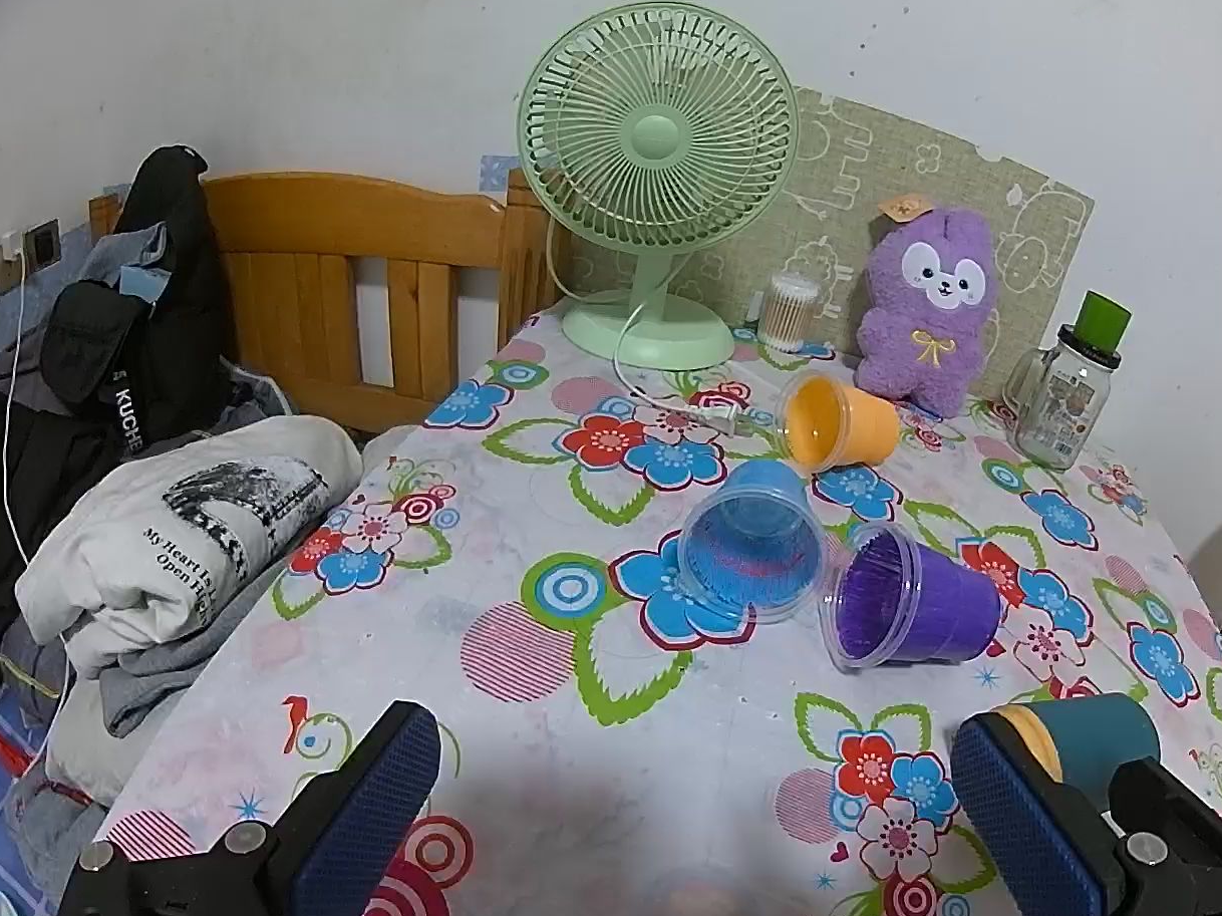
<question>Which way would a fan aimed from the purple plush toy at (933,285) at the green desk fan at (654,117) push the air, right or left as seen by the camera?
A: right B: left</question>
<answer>B</answer>
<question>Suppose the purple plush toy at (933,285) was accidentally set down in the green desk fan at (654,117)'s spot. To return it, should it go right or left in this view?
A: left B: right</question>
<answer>B</answer>
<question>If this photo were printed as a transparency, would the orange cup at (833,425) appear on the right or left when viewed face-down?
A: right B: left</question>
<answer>B</answer>
